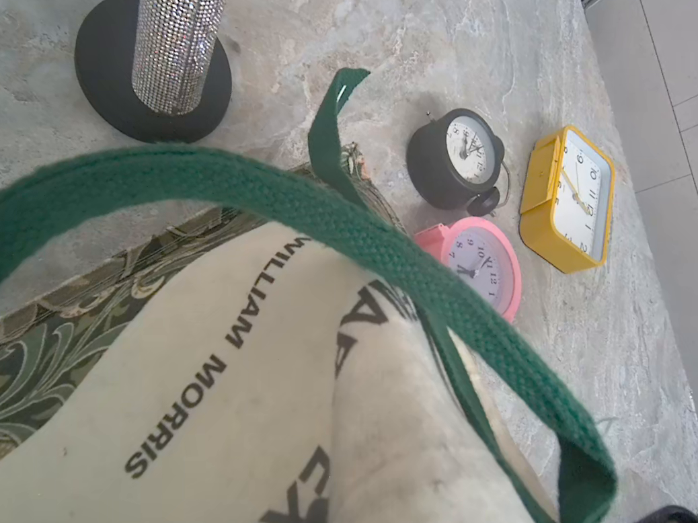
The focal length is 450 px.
In this photo, the way the yellow box clock seen at (x=564, y=228) must go, left or right, to reach the small black clock seen at (x=456, y=147) is left.
For the yellow box clock seen at (x=564, y=228) versus the small black clock seen at (x=456, y=147) in the camera frame, the vertical direction is down.
Toward the small black clock seen at (x=456, y=147), the pink clock seen at (x=470, y=245) must move in the image in this vertical direction: up.
To reach the horizontal middle of the picture, the pink clock seen at (x=470, y=245) must slide left.
